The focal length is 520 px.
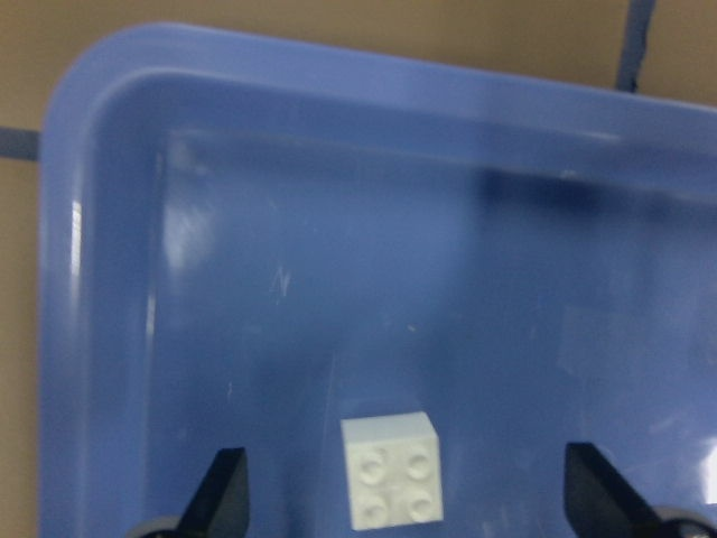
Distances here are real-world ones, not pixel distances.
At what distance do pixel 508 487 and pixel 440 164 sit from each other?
12.6cm

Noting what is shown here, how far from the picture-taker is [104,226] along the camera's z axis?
148mm

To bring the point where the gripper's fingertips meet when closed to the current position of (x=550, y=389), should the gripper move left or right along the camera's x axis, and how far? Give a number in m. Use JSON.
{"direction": "right", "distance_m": 0.060}

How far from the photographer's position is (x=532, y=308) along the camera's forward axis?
0.633 ft

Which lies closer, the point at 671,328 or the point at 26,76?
the point at 26,76

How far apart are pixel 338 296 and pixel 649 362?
12.4cm

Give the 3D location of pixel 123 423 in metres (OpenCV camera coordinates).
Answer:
(-0.077, 0.049, 0.168)

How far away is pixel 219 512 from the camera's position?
11.7 cm

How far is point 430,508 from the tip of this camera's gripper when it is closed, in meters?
0.03

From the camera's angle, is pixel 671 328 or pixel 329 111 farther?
pixel 671 328

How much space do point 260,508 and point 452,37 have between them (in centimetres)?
18.1

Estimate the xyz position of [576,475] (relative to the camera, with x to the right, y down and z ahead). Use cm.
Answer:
(5.6, 5.4, 13.6)

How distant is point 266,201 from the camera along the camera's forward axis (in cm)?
17.6

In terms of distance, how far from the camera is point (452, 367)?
0.633 ft

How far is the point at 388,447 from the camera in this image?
182mm

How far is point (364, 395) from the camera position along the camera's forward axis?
7.51 inches

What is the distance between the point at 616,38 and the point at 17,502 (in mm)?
269

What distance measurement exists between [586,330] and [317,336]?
10.1cm

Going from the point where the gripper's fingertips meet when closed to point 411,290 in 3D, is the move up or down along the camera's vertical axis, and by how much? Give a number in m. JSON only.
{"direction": "up", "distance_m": 0.050}

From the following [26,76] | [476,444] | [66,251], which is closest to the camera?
[66,251]

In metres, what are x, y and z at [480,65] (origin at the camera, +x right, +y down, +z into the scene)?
(0.041, -0.071, 0.178)

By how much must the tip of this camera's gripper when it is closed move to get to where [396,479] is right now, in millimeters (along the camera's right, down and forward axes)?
(0, 15, 20)

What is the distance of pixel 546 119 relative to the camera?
151 mm

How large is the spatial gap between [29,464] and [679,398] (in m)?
0.25

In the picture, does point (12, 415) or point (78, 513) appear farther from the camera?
point (12, 415)

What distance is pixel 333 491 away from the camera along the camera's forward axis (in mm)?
195

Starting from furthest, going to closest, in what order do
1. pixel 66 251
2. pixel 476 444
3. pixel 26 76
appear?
1. pixel 476 444
2. pixel 26 76
3. pixel 66 251
